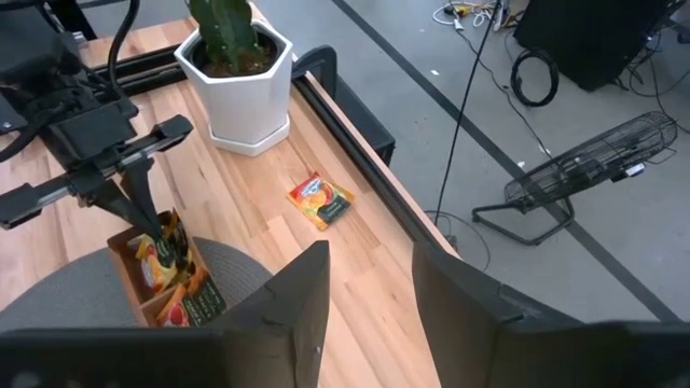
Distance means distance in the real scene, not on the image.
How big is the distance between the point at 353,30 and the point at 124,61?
179.6 cm

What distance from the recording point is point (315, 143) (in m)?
0.545

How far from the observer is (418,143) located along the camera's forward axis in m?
1.667

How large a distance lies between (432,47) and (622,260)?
147.0 cm

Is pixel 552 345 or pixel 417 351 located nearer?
pixel 552 345

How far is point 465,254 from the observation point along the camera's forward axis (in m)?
1.365

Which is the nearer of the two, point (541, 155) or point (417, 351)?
point (417, 351)

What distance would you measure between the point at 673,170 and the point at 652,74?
2.462ft

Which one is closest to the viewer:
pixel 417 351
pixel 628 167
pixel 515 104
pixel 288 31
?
pixel 417 351

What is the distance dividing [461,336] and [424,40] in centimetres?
233.1

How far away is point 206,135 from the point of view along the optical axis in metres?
0.542

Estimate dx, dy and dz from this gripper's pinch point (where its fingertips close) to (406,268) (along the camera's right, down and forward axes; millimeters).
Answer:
(71, 73, 332)

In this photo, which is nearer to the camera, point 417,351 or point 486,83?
point 417,351

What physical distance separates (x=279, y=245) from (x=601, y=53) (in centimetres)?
211.8

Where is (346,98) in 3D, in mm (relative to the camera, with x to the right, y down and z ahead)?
(14, -302, 1082)

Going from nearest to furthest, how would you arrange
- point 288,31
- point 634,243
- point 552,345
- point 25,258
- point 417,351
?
point 552,345, point 417,351, point 25,258, point 634,243, point 288,31

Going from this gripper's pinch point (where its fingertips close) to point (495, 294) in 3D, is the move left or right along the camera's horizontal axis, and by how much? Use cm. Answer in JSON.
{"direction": "right", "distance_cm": 2.1}

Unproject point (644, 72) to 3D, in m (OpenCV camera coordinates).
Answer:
(1.791, -0.733, 2.052)

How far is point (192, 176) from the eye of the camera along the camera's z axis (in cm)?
49.9

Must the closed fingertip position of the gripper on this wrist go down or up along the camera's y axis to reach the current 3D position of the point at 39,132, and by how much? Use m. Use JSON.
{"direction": "up", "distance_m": 0.074}

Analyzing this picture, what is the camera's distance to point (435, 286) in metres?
0.089

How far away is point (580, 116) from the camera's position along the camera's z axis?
183.1 centimetres

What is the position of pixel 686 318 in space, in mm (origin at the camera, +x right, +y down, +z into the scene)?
(1269, 451, 1281)

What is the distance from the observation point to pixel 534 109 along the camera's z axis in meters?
1.844

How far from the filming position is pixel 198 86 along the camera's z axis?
0.430 metres

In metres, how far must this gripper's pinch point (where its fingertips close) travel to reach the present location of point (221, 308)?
0.270

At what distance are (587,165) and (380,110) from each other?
3.063 feet
